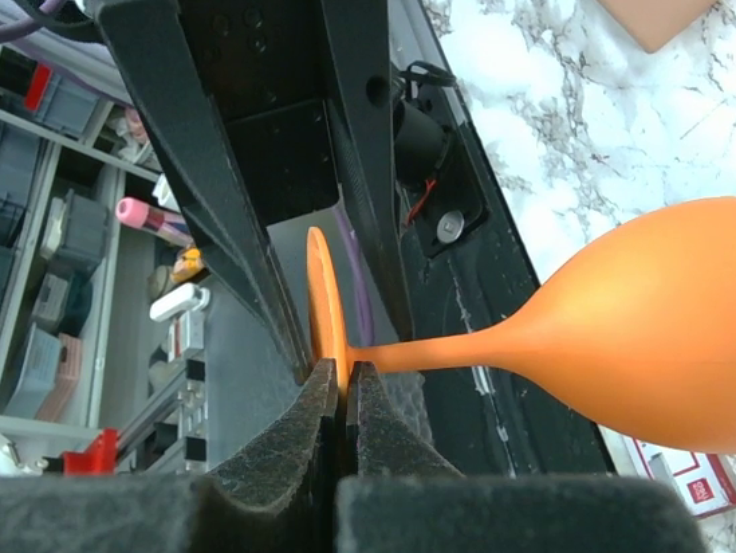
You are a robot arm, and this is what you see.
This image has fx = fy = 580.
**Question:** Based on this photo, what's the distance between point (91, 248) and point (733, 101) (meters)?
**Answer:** 2.418 m

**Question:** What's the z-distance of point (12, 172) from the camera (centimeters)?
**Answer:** 231.2 cm

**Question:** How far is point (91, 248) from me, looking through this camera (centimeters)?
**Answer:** 235.7 cm

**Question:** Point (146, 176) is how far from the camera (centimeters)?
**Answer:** 260.8 cm

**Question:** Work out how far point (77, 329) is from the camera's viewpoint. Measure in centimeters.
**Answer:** 215.7 cm

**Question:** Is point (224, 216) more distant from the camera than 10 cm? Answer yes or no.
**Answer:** yes

